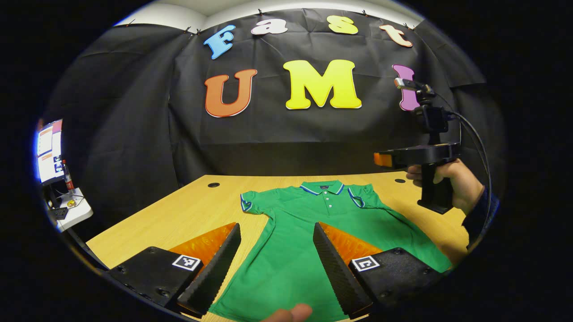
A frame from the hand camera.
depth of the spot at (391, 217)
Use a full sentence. In camera coordinates, the spot at (391, 217) has a depth of 25cm.
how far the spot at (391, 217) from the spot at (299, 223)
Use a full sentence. A string stretched from the spot at (391, 217) to the spot at (299, 223) would measure 23cm.
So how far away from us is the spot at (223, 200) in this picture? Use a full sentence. The distance from the camera to the spot at (223, 200) comes out to 41cm.
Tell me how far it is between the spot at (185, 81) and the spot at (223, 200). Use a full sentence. The vector from the spot at (185, 81) to the spot at (223, 200) has a length of 80cm.
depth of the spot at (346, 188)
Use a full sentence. Seen from the camera, the spot at (346, 188) lies at a depth of 43cm.
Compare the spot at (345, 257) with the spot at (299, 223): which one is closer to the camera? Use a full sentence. Of the spot at (299, 223) and the spot at (345, 257), the one nearer the lens is the spot at (345, 257).
